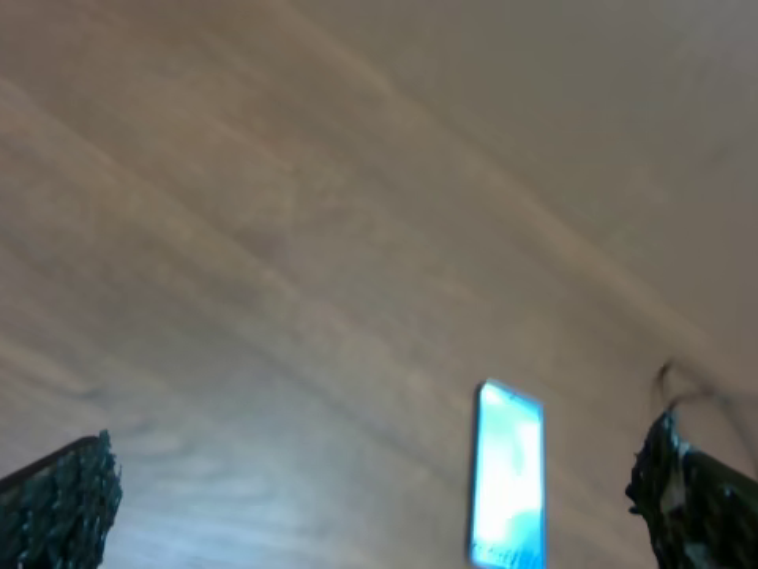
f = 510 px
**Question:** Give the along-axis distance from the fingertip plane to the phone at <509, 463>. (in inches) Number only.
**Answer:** 11

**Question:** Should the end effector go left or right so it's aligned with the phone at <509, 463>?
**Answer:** right

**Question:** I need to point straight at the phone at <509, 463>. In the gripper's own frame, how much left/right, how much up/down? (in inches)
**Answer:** 5 right; 11 down

